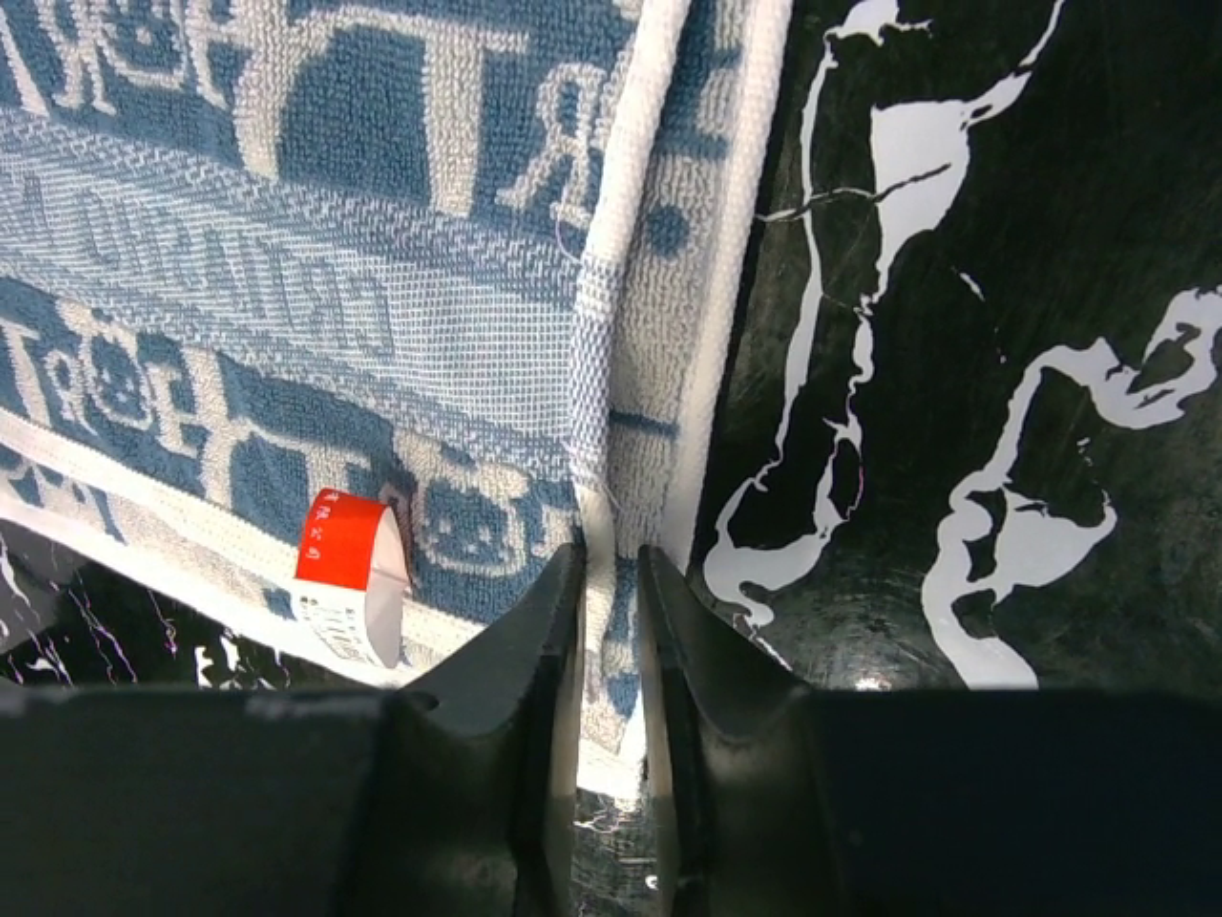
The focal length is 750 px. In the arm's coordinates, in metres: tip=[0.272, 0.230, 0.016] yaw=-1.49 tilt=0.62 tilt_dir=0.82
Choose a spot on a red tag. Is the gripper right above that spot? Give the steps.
Red tag: at (354, 553)
Where the gripper would land: (609, 564)
Gap right in the image ≈ -0.048 m
Gap up in the image ≈ 0.001 m
Image right, in the arm's axes = (cos(yaw), sin(yaw)) = (cos(-1.49), sin(-1.49)) = (0.081, -0.997)
Image up, in the arm's axes = (-sin(yaw), cos(yaw)) = (0.997, 0.081)
Move = gap right × image right + gap up × image up = -0.048 × (0.081, -0.997) + 0.001 × (0.997, 0.081) = (-0.003, 0.048) m
Target = tip + move = (0.272, 0.230) + (-0.003, 0.048) = (0.269, 0.278) m
Length of the move = √((-0.003)² + 0.048²) = 0.048 m
Lined up (within 0.02 m)? 0.048 ≥ 0.02, so no
